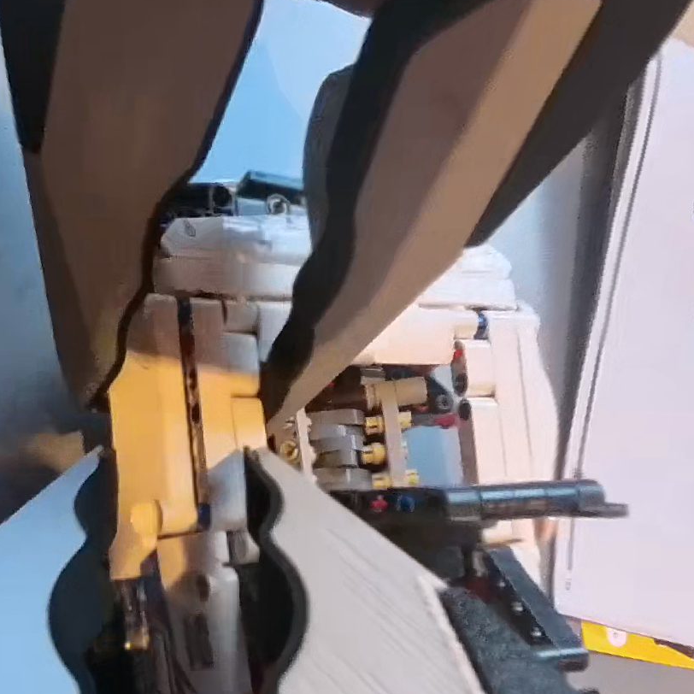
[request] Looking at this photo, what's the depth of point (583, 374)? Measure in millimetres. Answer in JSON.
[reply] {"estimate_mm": 294}
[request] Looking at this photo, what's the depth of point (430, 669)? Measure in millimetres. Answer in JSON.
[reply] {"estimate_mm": 81}
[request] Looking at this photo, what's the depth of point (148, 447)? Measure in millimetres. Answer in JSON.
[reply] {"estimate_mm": 149}
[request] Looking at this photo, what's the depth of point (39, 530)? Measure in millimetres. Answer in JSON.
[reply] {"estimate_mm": 96}
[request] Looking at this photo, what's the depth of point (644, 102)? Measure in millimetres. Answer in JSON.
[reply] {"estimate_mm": 335}
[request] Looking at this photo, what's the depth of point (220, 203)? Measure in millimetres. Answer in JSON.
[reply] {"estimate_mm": 189}
